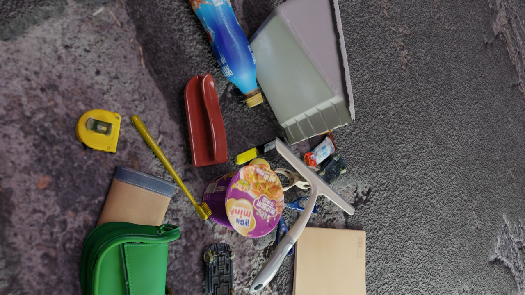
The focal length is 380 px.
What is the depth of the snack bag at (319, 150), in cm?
78.1
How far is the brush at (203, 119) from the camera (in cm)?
59.9
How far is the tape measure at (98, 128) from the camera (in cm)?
52.0
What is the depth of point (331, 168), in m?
0.770
